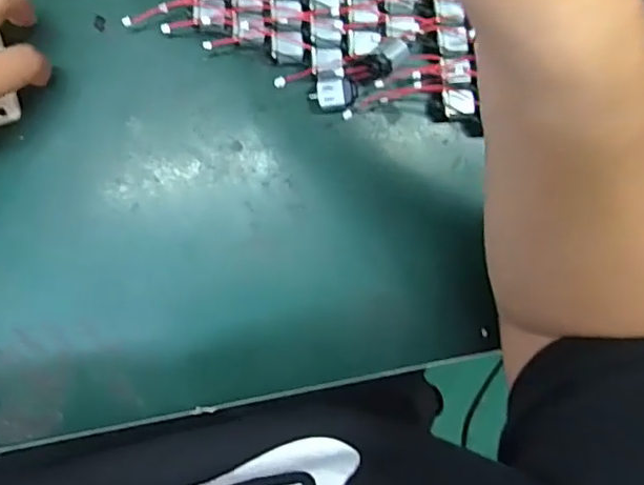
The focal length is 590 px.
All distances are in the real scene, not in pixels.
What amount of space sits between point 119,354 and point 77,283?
50 millimetres

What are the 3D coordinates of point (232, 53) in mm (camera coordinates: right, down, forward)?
(-57, -121, 366)

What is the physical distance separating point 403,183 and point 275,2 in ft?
0.454

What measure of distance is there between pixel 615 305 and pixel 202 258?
0.738ft

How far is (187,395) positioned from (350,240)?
138 millimetres

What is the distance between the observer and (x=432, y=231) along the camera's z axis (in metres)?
0.387

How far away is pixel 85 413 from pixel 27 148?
16.5 cm

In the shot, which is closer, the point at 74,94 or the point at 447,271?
the point at 74,94

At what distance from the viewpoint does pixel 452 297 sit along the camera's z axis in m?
0.393

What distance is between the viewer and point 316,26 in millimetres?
358

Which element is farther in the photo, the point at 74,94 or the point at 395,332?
the point at 395,332

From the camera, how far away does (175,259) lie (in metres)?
0.368

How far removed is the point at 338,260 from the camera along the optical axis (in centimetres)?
38.0

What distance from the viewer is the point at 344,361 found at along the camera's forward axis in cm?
38.2

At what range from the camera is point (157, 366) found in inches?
14.41

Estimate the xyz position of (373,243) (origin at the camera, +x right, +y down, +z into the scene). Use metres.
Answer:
(0.032, 0.000, 0.385)

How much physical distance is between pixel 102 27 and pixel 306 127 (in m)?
0.141

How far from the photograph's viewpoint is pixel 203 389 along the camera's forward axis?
0.367 meters

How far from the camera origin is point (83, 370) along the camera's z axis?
36.1cm

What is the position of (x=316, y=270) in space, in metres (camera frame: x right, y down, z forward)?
(-0.004, 0.017, 0.377)
